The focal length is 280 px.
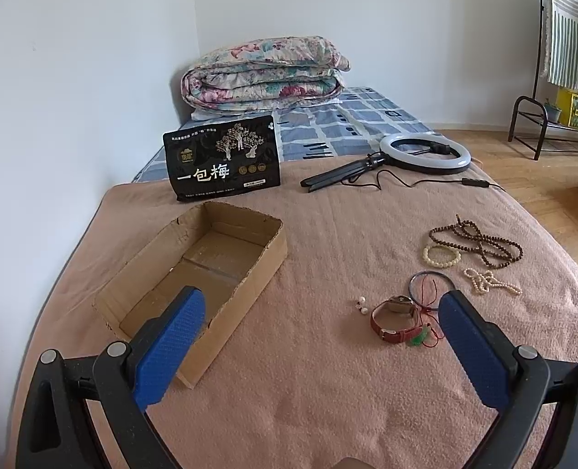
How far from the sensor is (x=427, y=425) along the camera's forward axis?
0.693 feet

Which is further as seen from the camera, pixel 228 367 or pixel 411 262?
pixel 411 262

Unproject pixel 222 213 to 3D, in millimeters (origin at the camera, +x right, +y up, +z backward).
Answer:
(-111, 33, -459)

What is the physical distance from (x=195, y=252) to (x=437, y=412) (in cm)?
40.9

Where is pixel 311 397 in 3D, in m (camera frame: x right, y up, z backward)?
(0.019, -0.172, -0.260)

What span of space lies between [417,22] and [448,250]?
1656 mm

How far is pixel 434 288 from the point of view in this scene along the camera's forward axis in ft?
1.13

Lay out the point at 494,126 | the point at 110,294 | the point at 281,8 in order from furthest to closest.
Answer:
1. the point at 494,126
2. the point at 281,8
3. the point at 110,294

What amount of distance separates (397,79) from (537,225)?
146.4 centimetres

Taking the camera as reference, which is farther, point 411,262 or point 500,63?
point 500,63

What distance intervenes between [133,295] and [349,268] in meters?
0.32

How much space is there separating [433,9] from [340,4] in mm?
622

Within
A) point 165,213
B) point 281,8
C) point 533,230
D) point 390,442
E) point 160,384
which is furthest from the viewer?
point 281,8

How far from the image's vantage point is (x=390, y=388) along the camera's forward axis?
25.4 centimetres

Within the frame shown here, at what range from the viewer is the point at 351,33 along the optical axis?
131.3 cm

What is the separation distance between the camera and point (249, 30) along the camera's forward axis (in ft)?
4.24

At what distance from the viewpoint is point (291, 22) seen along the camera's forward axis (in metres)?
1.27

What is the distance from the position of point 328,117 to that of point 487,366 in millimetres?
1069

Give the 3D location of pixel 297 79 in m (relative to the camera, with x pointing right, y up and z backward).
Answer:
(0.026, 0.667, -1.087)

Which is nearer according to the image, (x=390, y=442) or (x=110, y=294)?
(x=390, y=442)

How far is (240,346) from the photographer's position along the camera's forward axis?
31.7cm

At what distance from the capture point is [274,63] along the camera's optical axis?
39.74 inches

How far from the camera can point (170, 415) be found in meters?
0.25
